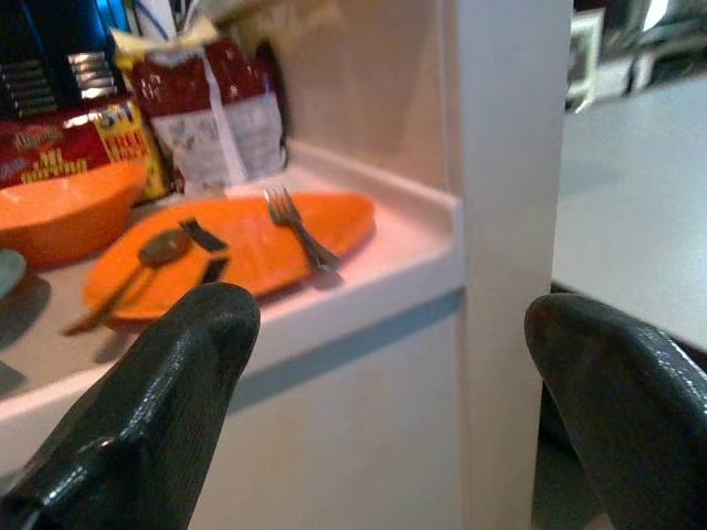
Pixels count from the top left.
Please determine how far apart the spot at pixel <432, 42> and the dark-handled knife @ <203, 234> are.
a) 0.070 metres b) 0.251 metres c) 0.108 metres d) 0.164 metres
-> b
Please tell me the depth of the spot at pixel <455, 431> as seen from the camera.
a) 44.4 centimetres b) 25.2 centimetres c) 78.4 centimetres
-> a
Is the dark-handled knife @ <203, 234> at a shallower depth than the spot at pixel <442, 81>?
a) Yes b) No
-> b
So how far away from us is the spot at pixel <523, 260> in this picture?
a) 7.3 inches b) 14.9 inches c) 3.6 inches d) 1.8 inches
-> b
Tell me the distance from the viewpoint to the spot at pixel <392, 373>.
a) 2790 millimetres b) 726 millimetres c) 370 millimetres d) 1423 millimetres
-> c
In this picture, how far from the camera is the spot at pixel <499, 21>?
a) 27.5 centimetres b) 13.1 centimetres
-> a
